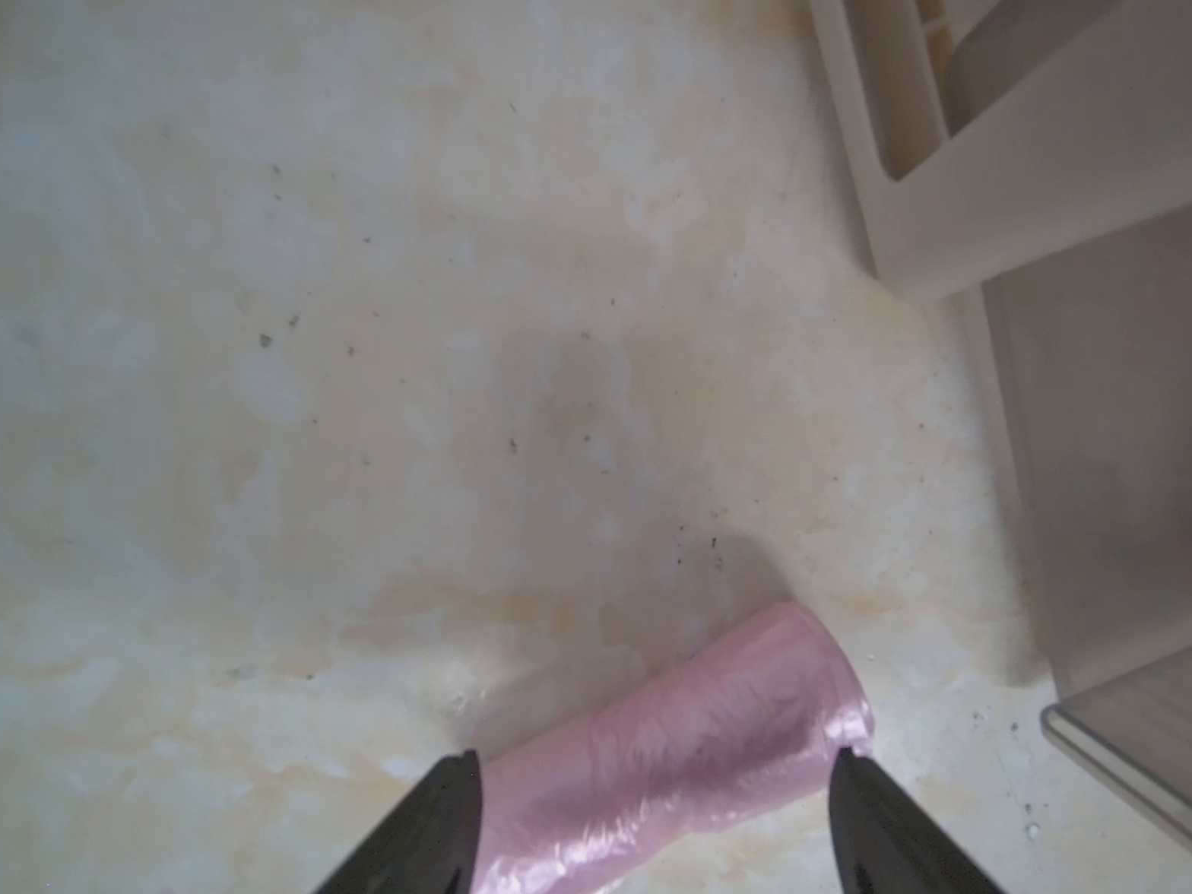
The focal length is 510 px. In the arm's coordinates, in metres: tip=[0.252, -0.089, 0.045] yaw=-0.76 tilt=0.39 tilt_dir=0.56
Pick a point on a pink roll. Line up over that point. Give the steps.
Pink roll: at (689, 733)
Spot straight below the gripper: (632, 716)
Error right in the picture ≈ 0.011 m
Error up in the picture ≈ -0.002 m
Picture right, in the arm's axes = (cos(yaw), sin(yaw)) = (cos(-0.76), sin(-0.76)) = (0.725, -0.689)
Picture up, in the arm's axes = (-sin(yaw), cos(yaw)) = (0.689, 0.725)
Move = error right · picture right + error up · picture up = 0.011 · (0.725, -0.689) + (-0.002) · (0.689, 0.725) = (0.007, -0.009) m
Goal = tip + move = (0.252, -0.089) + (0.007, -0.009) = (0.259, -0.098) m
Length of the move = √(0.007² + (-0.009)²) = 0.011 m
Lined up before the move (within 0.02 m)? 0.011 < 0.02, so yes
